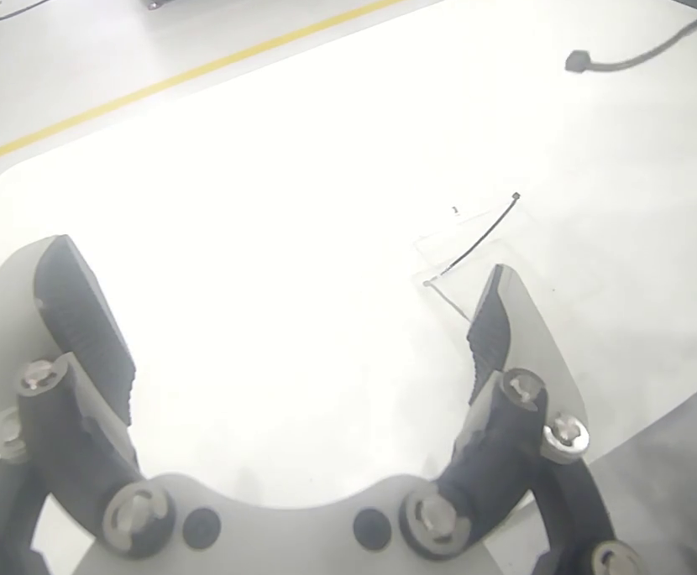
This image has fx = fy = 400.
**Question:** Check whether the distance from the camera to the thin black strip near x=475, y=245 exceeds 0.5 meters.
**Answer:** no

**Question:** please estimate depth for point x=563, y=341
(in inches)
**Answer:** roughly 12.3 inches

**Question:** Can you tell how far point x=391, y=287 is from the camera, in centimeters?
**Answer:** roughly 34.7 centimeters

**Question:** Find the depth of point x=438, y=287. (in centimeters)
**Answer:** roughly 34.4 centimeters

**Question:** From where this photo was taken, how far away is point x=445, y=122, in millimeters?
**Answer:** roughly 460 millimeters

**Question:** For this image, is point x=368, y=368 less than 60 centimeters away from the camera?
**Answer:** yes

